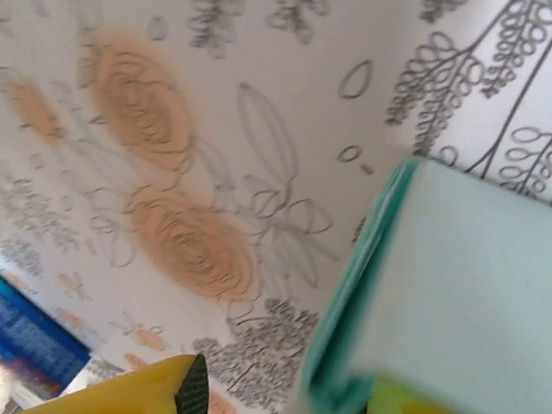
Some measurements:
(1) Which one is closer to the lens, the spot at pixel (x=451, y=223) or the spot at pixel (x=26, y=64), in this image?
Solution: The spot at pixel (x=451, y=223)
(2) Is the spot at pixel (x=286, y=136) less than 0.047 m away from where the picture was taken? (yes/no)
Solution: No
(3) Are the camera and the spot at pixel (x=448, y=215) separated by more than 0.042 m? (yes/no)
Solution: Yes
(4) Compared with the spot at pixel (x=99, y=194), is the spot at pixel (x=357, y=213) farther from the camera? (yes/no)
Solution: No
(5) i need the depth for the spot at pixel (x=115, y=63)
Solution: 0.085 m
(6) I need the actual distance from the spot at pixel (x=99, y=194) to the spot at pixel (x=451, y=223), not the on-screen one.
Solution: 0.096 m
